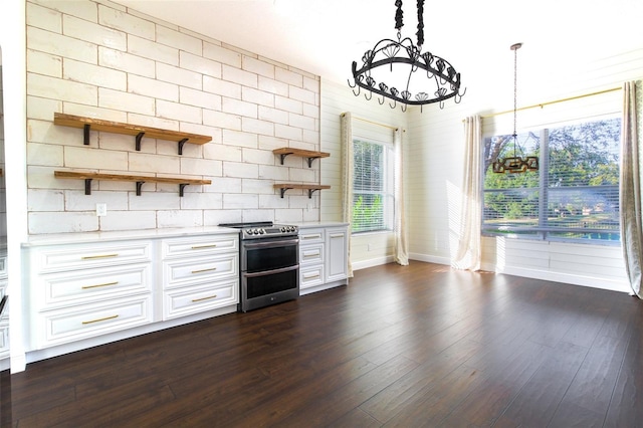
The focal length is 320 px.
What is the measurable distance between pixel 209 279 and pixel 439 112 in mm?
5105

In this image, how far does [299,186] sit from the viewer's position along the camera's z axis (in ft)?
14.8

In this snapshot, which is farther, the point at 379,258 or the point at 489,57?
the point at 379,258

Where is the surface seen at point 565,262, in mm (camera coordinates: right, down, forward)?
(3567, 713, 4660)

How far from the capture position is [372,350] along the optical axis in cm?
257

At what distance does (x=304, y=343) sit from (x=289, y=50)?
140 inches

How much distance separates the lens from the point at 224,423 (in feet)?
5.65

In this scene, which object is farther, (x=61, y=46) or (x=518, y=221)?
(x=518, y=221)

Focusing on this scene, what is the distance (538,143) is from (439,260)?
8.39ft

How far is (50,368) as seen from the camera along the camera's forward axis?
2.31 meters

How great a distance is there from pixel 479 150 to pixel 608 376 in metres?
3.94

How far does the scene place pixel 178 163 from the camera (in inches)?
142

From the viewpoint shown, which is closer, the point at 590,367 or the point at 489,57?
the point at 590,367

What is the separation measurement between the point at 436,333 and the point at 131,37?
4.23 meters

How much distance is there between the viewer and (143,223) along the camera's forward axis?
3.36 m

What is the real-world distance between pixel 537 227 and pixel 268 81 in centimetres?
460

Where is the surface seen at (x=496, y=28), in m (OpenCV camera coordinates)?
(1.99, -2.11, 3.62)

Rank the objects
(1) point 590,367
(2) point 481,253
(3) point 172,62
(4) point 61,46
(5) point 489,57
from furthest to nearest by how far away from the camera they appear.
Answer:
(2) point 481,253, (5) point 489,57, (3) point 172,62, (4) point 61,46, (1) point 590,367

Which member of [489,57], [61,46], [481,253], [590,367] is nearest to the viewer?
[590,367]

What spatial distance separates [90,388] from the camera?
81.0 inches

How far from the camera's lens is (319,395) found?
1965 mm

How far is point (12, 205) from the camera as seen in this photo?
218cm

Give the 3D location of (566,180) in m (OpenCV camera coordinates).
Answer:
(3.58, -0.49, 4.65)
